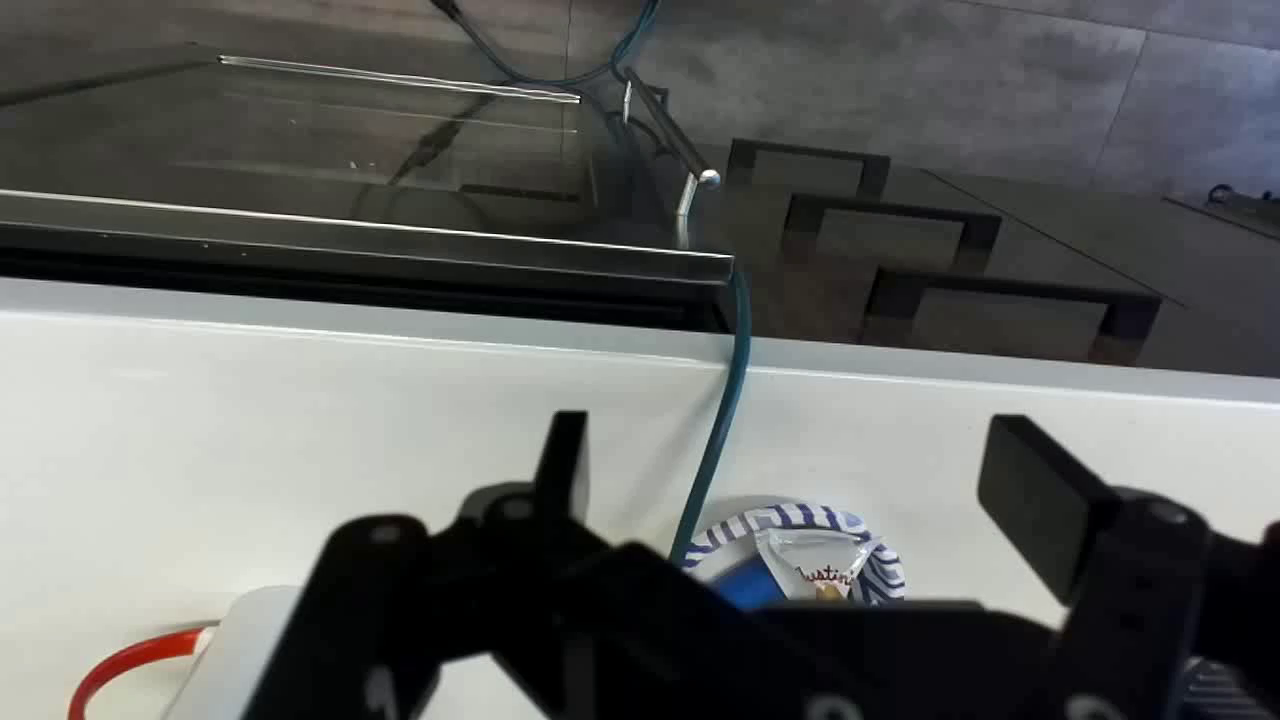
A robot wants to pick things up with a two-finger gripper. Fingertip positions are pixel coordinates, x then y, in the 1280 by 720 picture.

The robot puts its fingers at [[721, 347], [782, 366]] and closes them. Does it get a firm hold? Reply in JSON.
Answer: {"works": false, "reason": "misses"}

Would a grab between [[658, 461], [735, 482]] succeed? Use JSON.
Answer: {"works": true}

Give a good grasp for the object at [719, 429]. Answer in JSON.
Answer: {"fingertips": [[677, 454], [726, 466]]}

